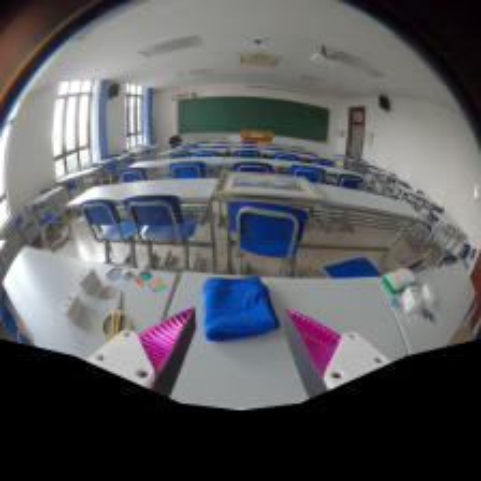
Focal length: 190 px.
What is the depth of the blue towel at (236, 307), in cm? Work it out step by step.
Actual size ≈ 13.9 cm
Edge pixels: (205, 310), (272, 305)
Size in the image = √((272 - 205)² + (310 - 305)²) = 67 px
Depth = focal length · actual size / size in the image = 190 · 13.9 / 67 = 39.4 cm
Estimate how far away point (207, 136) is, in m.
5.953
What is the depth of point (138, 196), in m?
0.924
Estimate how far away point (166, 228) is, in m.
1.281
